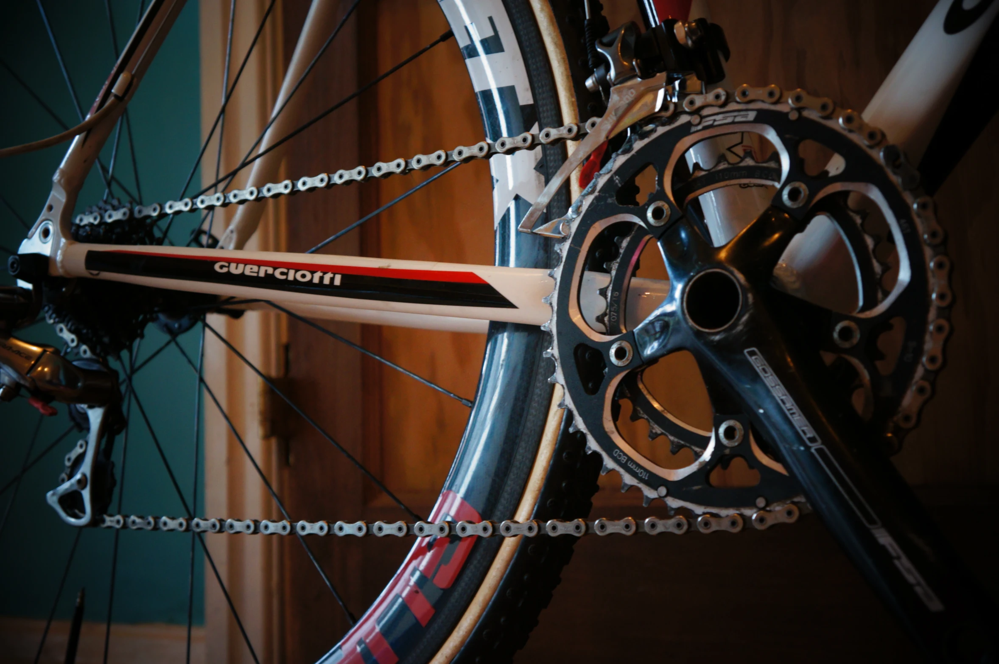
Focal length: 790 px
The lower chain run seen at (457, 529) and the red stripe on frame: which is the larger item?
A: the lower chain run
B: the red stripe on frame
A: the lower chain run
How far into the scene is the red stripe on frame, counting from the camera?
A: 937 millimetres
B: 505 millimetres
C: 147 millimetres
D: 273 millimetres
B: 505 millimetres
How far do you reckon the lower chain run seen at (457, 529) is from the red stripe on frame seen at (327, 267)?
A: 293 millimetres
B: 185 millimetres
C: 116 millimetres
B: 185 millimetres
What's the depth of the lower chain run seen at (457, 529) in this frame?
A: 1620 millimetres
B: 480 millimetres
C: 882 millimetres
B: 480 millimetres
